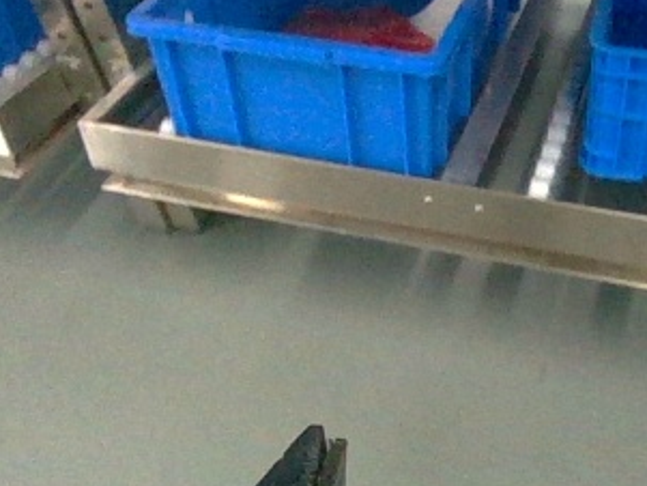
The photo places the spot at pixel (218, 143) at a depth of 1032 millimetres.
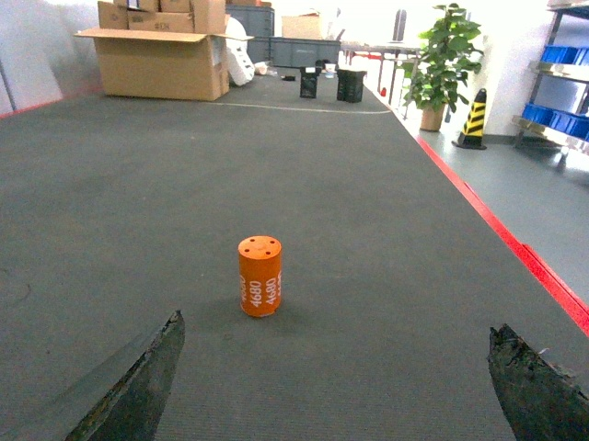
The photo places the spot at pixel (178, 275) at a depth of 448 millimetres.
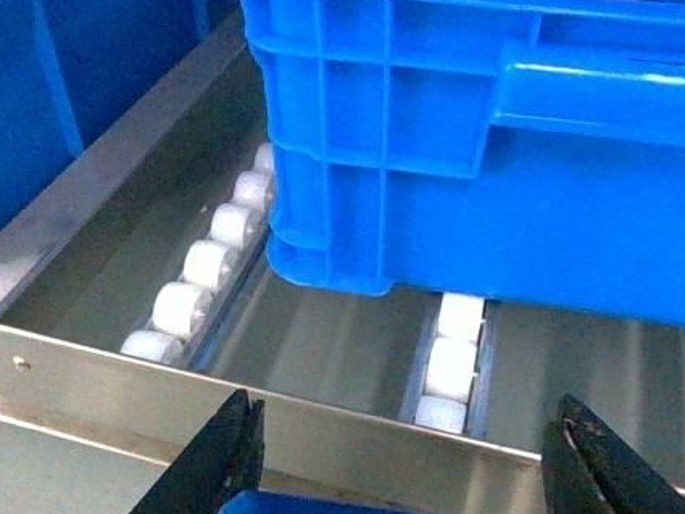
The photo places the spot at pixel (655, 252) at a depth of 283 millimetres.
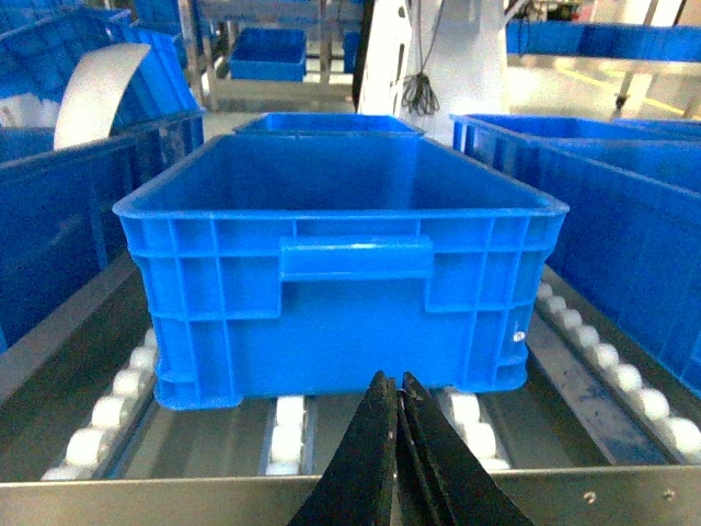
The photo places the spot at pixel (616, 218) at a depth of 487 millimetres.
